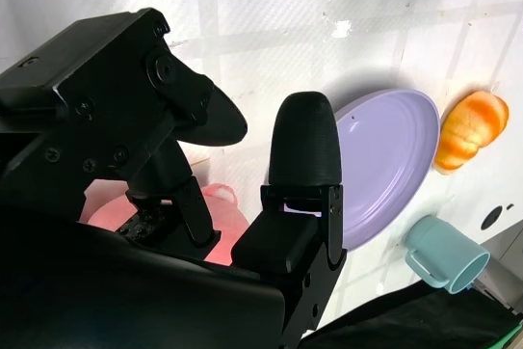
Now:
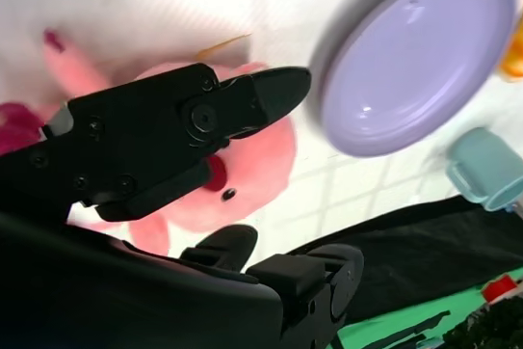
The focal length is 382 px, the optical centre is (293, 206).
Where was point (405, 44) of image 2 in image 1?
[350, 153]
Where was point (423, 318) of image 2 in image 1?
out of view
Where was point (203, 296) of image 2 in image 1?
on the gripper
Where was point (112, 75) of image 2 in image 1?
hidden
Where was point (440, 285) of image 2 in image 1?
out of view
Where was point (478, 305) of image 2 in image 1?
out of view
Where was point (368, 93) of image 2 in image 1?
hidden
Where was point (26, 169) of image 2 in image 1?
on the gripper
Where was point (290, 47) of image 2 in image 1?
[247, 165]
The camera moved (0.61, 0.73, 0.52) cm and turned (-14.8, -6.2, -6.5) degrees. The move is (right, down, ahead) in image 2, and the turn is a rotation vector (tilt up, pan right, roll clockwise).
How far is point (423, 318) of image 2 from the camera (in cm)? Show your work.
Match in image 1: out of view, so can't triangulate
Depth by eye: about 106.8 cm
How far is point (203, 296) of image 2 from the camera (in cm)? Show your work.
Match in image 1: it moves with the camera, so can't triangulate
Depth by eye: about 7.1 cm
